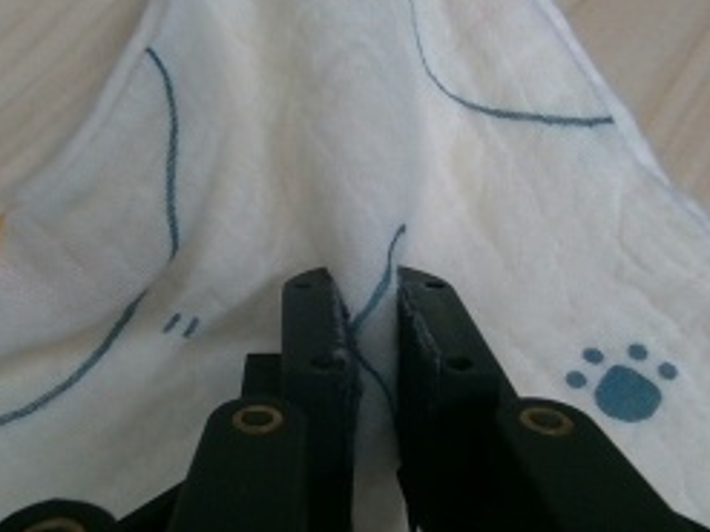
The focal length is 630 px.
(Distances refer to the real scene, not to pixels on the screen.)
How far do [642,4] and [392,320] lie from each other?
0.108 meters

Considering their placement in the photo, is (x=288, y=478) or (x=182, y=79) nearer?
(x=288, y=478)

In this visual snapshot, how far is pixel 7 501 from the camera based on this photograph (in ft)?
0.258

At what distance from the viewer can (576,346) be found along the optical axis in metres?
0.098

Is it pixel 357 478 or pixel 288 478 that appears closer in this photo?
pixel 288 478

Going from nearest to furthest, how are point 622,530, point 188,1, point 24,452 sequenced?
point 622,530 < point 24,452 < point 188,1

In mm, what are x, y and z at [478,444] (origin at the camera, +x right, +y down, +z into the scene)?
(14, 21, 74)

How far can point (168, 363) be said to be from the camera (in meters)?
0.085

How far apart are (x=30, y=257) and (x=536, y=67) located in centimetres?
8.6

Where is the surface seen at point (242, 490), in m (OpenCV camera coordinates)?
(-0.011, 0.022, 0.059)

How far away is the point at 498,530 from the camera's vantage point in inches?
2.79

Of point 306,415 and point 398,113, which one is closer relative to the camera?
point 306,415

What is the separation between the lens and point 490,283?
0.322ft

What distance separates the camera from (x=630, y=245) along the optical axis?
10.1 cm

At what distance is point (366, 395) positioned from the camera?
0.091 meters

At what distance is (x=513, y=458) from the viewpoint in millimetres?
66

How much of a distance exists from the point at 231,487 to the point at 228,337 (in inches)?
1.21

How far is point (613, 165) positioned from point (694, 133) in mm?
52

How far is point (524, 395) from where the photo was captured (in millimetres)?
96

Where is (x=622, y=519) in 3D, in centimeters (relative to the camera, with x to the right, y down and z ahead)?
(2.4, 2.2, 5.6)

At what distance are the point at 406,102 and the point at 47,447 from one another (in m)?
0.073

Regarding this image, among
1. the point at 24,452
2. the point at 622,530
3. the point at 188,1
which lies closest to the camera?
the point at 622,530

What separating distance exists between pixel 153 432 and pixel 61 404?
0.043 feet
